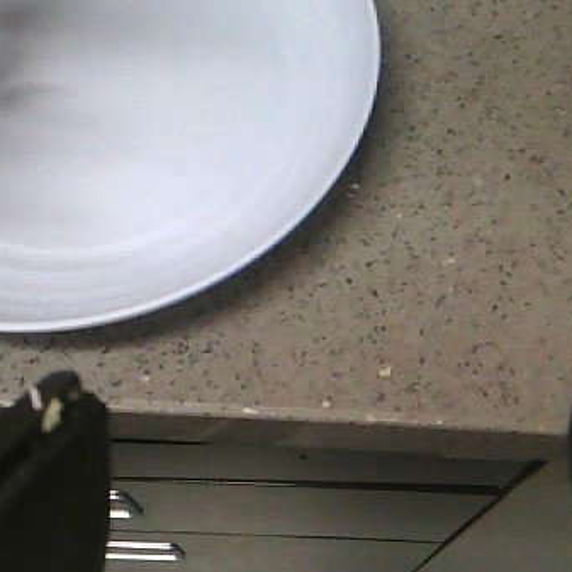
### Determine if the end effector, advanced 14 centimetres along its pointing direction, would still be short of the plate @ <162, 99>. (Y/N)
Y

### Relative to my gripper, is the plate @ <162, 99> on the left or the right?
Left

